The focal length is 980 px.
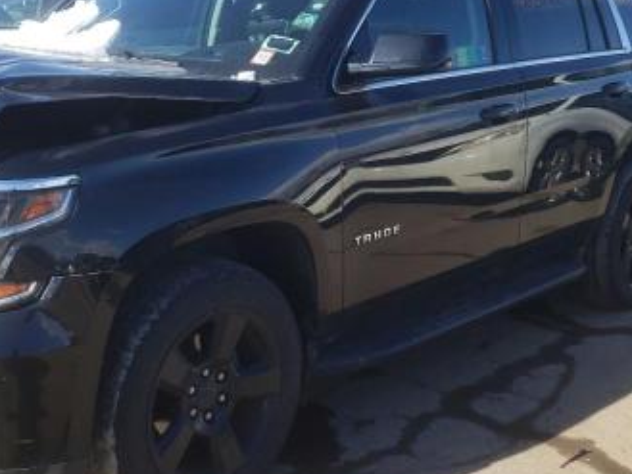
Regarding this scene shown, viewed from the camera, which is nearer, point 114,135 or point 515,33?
point 114,135

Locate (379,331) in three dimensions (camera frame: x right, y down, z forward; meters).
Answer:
(0.24, 0.36, 3.77)

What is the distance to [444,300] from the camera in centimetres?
410

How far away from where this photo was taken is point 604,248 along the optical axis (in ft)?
17.2

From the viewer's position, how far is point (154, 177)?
2739mm

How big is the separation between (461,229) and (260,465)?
1334 mm

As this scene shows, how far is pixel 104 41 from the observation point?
3.82 metres

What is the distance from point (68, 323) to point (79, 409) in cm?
26

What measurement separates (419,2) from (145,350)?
1.87 metres

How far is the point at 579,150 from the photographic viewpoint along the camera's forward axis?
476 cm

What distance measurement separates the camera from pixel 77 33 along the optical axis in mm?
3911

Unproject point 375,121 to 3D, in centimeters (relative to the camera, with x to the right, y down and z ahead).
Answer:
(21, -41, 351)

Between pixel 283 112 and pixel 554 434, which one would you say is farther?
pixel 554 434

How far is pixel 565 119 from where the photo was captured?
4.60m

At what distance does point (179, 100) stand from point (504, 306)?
6.60 feet

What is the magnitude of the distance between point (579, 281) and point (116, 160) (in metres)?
3.39

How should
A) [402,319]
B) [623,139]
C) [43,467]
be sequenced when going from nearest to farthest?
[43,467] < [402,319] < [623,139]

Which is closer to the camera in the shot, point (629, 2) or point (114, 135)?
point (114, 135)

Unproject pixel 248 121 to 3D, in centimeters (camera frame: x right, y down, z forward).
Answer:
(-21, -36, 309)

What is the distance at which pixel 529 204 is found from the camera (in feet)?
14.6

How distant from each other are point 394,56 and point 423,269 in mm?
905

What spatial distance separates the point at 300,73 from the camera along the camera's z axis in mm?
3320

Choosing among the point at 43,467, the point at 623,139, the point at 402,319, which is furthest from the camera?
the point at 623,139
